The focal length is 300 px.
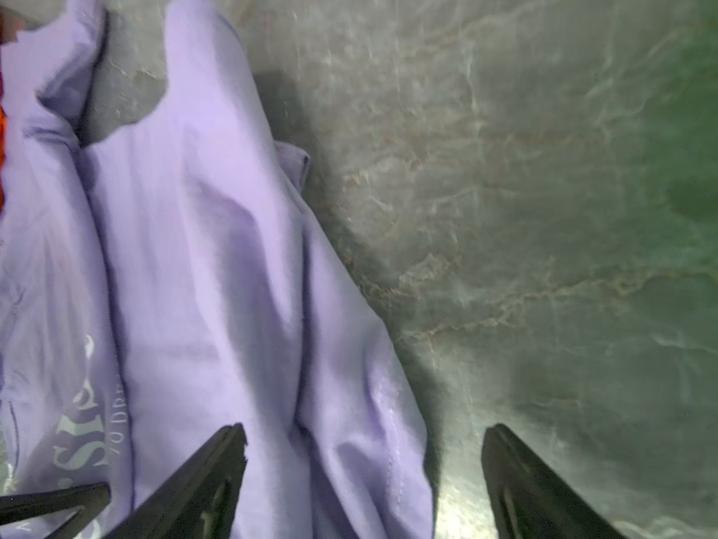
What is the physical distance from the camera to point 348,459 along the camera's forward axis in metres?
0.121

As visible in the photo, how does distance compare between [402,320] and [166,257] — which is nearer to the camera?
[402,320]

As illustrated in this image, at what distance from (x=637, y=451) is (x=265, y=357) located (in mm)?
128

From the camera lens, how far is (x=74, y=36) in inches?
9.14

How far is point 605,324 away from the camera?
3.71 inches

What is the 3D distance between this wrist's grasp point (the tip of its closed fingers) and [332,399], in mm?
30

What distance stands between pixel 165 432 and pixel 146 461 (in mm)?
32

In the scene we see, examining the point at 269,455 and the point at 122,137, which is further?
the point at 122,137

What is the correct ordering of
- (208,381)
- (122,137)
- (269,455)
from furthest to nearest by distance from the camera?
1. (122,137)
2. (208,381)
3. (269,455)

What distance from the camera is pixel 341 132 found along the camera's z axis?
0.452ft

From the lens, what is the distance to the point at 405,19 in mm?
124

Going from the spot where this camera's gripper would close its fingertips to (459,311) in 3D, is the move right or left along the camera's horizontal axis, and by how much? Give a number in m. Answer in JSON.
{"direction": "right", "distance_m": 0.036}

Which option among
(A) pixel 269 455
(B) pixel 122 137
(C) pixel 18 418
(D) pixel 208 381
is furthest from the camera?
(C) pixel 18 418

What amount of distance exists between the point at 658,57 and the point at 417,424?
138 mm

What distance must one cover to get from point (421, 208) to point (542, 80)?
0.057 metres

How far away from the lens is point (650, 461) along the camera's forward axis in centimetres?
8.9

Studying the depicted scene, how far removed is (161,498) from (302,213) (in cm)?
9.6

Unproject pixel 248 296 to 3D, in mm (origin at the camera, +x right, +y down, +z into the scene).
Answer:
(-45, 10, 124)

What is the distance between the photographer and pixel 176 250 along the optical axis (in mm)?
184

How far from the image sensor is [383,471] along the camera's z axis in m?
0.126

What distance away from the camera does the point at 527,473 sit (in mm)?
72

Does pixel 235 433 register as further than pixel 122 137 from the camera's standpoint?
No

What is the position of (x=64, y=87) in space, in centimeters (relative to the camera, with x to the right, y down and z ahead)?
(-22.8, -13.2, 23.7)

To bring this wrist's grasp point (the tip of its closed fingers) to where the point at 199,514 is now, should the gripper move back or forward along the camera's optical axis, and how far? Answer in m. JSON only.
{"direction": "back", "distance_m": 0.022}

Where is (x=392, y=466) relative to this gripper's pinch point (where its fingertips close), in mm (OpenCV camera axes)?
(12, 26, 30)

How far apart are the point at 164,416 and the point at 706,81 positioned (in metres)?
0.282

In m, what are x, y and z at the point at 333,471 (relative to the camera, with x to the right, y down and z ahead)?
(-0.010, 0.075, 0.120)
